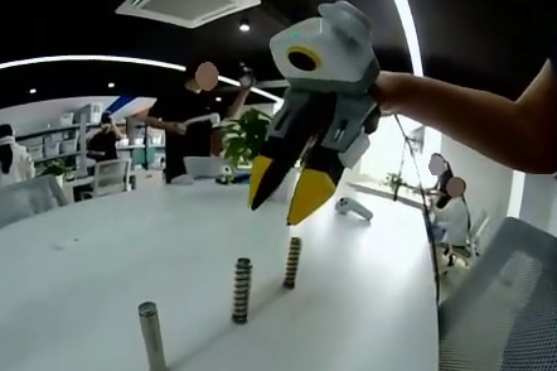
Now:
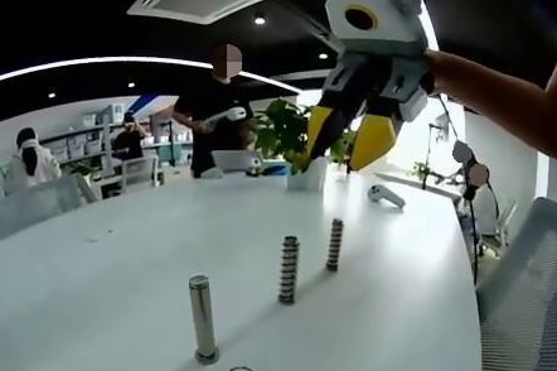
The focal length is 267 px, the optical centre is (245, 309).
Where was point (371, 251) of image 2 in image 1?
[334, 264]
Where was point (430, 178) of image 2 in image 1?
[402, 189]
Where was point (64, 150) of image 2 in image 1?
[40, 148]
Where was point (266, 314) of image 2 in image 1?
[219, 333]
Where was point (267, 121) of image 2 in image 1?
[239, 130]
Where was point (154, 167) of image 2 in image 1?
[126, 170]
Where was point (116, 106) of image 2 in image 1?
[95, 106]
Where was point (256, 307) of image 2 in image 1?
[210, 325]
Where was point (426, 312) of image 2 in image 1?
[383, 329]
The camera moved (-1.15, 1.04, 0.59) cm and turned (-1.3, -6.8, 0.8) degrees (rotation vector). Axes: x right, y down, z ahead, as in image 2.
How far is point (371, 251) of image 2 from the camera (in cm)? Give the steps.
In image 1: (334, 264)
Lens distortion: too large to triangulate
Depth by eye: about 35.0 cm
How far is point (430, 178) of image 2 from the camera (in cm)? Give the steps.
In image 1: (402, 189)
Lens distortion: too large to triangulate
Depth by eye: about 247.5 cm
